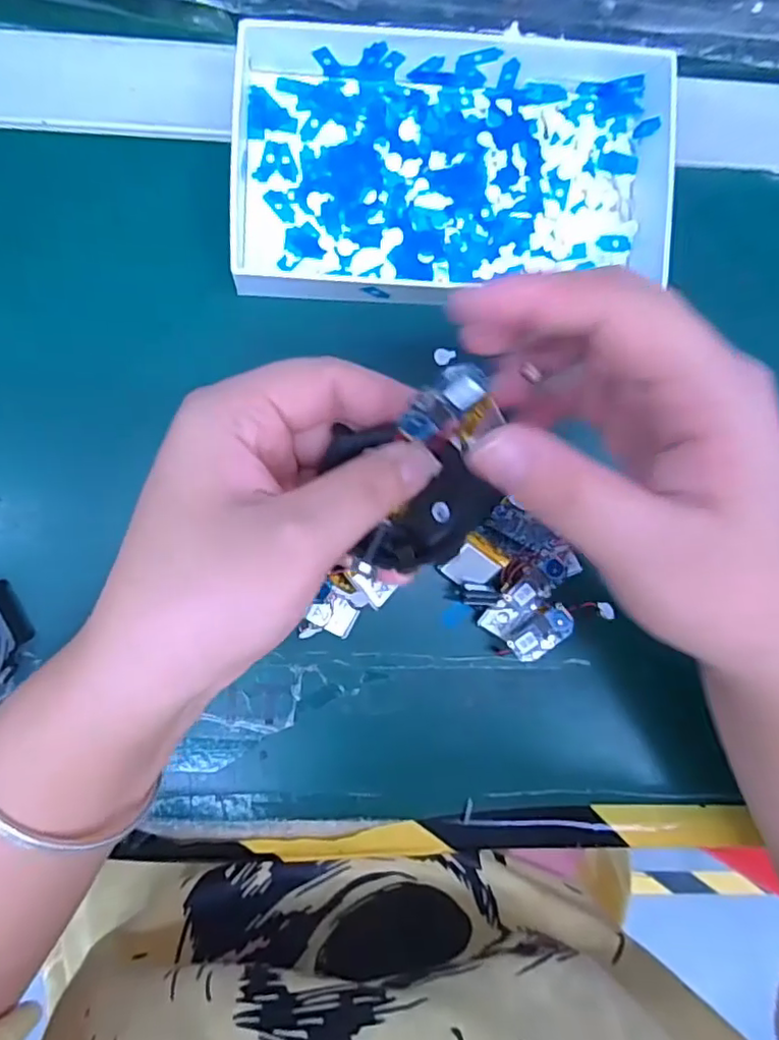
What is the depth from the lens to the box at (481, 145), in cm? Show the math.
Edge pixels: (229, 156), (675, 176)
Real span across the line of sight ≈ 18.4 cm
Span in pixels = √((675 - 229)² + (176 - 156)²) = 446 px
Focal length ≈ 600 px
Depth = focal length · real span / span in pixels = 600 · 18.4 / 446 = 24.8 cm
